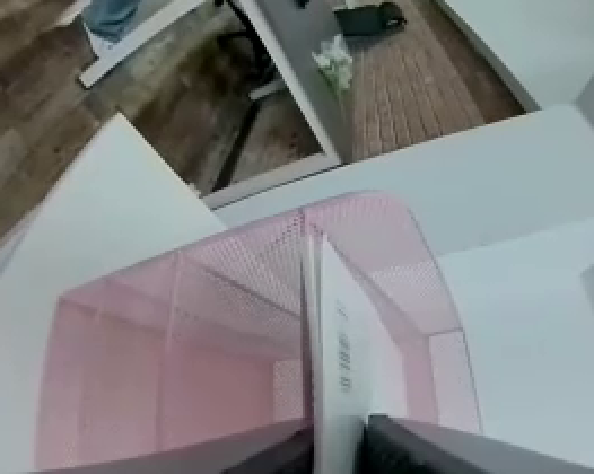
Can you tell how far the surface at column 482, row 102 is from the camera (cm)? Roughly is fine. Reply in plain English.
Measured from the camera, the surface at column 482, row 102 is 121 cm away.
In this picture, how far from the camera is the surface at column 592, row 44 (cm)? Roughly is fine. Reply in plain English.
From the lens, the surface at column 592, row 44 is about 91 cm away.
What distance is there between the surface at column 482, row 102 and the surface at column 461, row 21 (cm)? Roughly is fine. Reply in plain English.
As the crow flies, the surface at column 482, row 102 to the surface at column 461, row 21 is 74 cm.
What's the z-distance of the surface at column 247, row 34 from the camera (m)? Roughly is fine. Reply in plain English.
The surface at column 247, row 34 is at a depth of 2.26 m.
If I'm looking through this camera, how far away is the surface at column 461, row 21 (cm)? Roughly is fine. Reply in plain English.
The distance between the lens and the surface at column 461, row 21 is 155 cm.
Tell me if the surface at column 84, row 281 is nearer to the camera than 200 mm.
no
